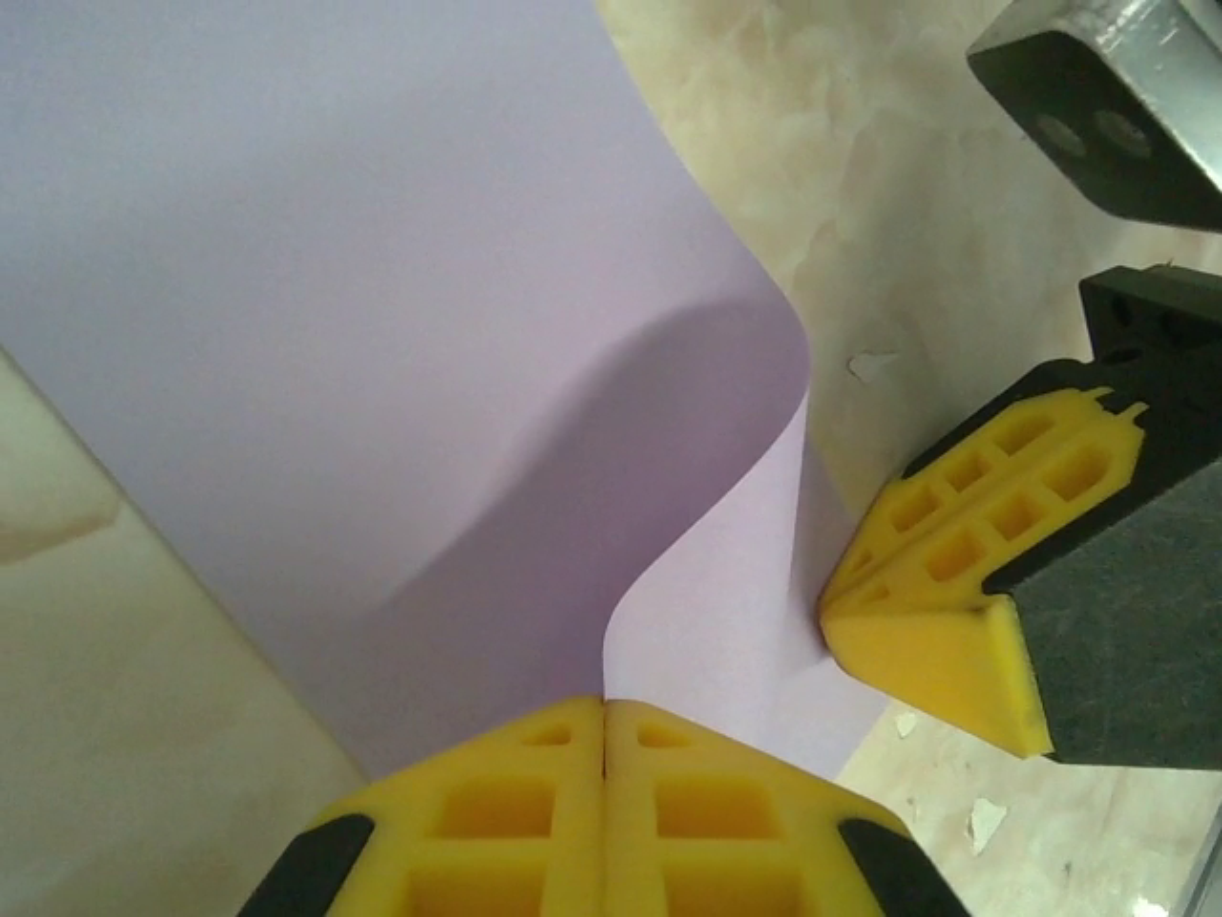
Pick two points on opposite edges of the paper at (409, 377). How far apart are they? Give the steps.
Real size ≈ 12.1 cm
Opposite edges: (47, 396), (806, 358)
Size in the image = √((806 − 47)² + (396 − 358)²) = 760 px
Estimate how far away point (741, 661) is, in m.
0.136
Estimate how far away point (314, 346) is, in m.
0.098
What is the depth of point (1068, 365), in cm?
14.2
